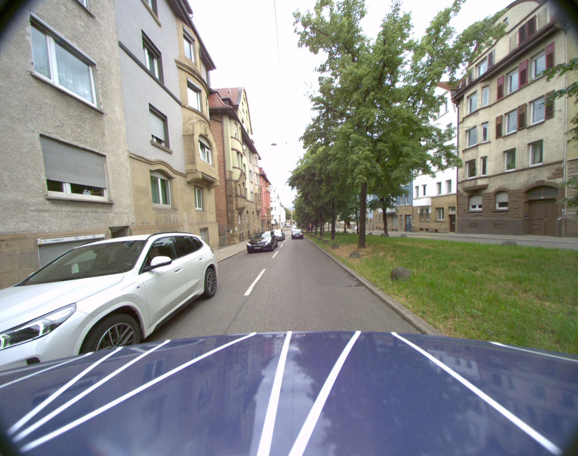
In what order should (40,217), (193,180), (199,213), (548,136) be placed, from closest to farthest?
(548,136) < (40,217) < (193,180) < (199,213)

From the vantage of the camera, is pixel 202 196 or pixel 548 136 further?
pixel 202 196

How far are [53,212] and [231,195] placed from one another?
652 inches

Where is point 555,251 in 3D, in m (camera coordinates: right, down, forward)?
(6.98, 0.55, 5.34)

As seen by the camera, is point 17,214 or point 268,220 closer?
point 17,214

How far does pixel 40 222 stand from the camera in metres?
5.35

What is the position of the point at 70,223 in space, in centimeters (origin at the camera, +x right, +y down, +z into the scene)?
(-653, -19, 603)

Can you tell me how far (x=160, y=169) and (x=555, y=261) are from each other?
49.9ft

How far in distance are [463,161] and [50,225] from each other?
101 ft

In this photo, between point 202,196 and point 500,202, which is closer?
point 202,196

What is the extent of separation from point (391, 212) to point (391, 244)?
32508mm

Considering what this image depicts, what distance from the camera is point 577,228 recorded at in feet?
42.2

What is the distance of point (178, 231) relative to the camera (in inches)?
453

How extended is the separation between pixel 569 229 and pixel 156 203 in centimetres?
2521

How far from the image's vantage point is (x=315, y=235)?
17.6 metres

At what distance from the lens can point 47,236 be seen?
5.44 meters

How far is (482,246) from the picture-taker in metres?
6.61

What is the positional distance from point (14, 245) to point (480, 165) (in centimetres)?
2936

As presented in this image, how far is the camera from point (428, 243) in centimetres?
873

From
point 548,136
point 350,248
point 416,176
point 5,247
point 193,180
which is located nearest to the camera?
point 548,136

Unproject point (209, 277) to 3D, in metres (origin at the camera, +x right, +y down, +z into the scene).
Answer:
(-1.96, 1.16, 4.94)

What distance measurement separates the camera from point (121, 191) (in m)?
7.89

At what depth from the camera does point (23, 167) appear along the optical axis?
5.04 meters
